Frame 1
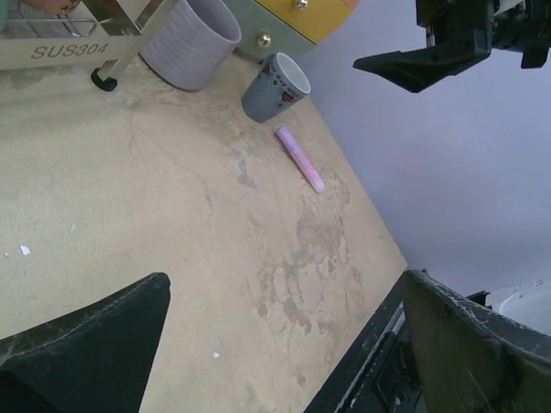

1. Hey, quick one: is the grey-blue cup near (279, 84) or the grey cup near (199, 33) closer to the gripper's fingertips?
grey cup
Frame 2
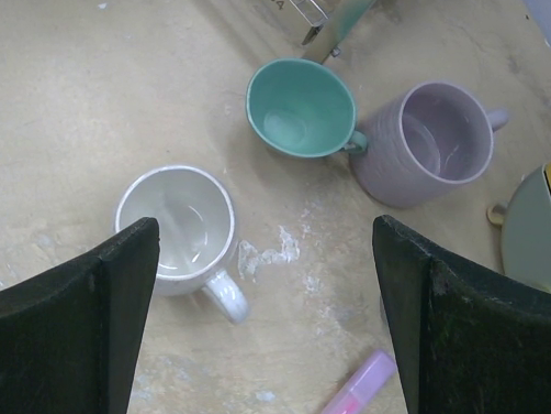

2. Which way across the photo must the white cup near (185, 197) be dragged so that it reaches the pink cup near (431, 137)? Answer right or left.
right
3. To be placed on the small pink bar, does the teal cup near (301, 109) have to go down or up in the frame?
down
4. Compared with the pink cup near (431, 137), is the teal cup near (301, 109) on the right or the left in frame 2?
left
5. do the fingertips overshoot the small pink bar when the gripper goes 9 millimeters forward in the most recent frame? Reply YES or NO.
NO
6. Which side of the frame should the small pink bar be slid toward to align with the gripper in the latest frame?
left
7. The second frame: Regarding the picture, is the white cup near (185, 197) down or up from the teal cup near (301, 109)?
down
